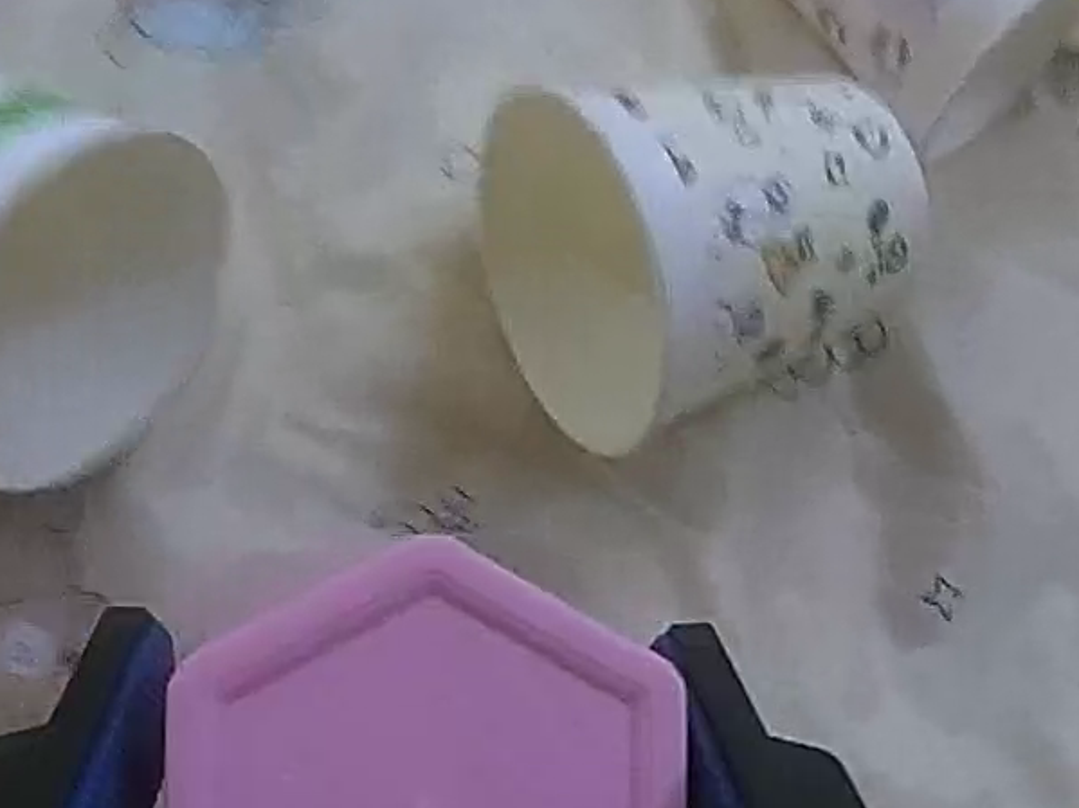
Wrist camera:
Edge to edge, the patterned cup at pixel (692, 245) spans 2 inches.
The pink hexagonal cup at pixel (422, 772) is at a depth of 4 inches.
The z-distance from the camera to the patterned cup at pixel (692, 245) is 7 inches.
